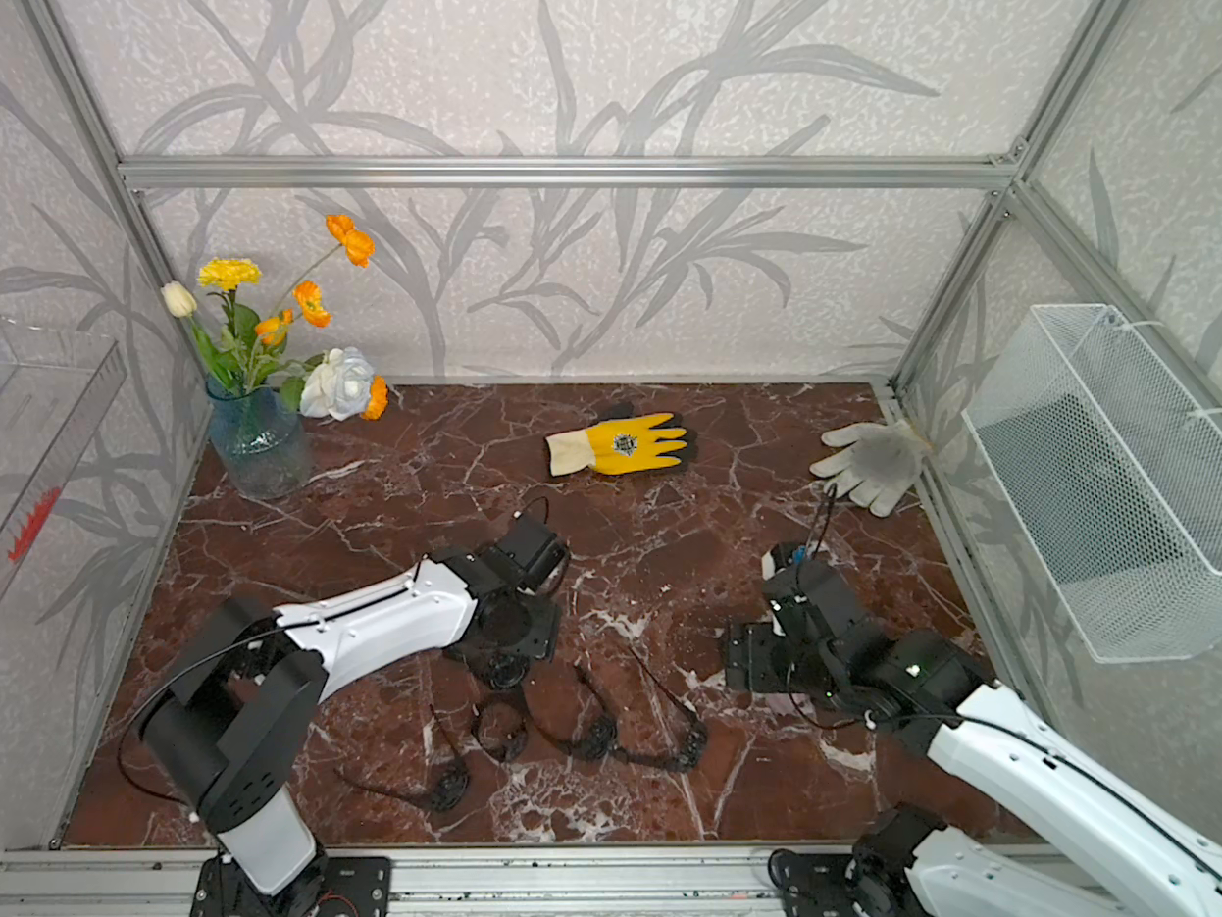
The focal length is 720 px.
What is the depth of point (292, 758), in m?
0.481
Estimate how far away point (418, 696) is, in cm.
89.0
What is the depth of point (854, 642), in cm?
59.2
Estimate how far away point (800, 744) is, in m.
0.854
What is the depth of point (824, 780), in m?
0.830
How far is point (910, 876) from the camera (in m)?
0.628
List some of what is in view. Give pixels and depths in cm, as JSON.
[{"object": "black watch curled strap", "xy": [503, 726], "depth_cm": 86.8}, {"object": "black watch", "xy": [689, 757], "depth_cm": 80.3}]
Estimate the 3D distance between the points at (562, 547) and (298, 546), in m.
0.475
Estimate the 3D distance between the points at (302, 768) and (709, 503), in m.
0.651
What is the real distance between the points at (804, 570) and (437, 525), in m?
0.566
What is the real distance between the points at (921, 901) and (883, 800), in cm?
19.3
